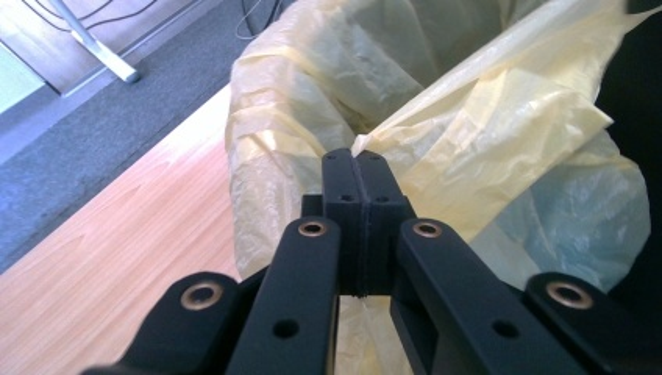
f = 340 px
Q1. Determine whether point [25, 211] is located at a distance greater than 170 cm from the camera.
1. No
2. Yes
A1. 1

